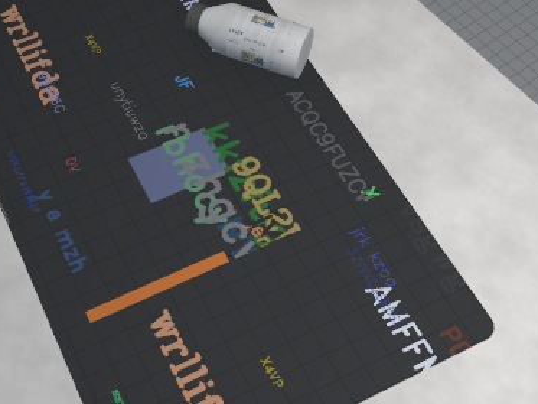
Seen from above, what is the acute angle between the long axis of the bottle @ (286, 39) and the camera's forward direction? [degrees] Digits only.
72
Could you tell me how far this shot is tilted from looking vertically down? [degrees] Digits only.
31
